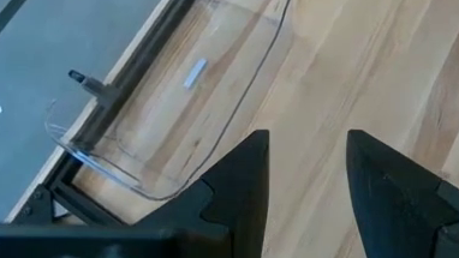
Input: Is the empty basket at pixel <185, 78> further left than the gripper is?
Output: yes
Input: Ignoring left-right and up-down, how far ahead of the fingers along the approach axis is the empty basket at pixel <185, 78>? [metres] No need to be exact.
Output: Estimated 0.36 m.
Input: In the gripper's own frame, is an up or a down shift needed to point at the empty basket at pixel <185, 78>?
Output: It's down in the gripper's frame.
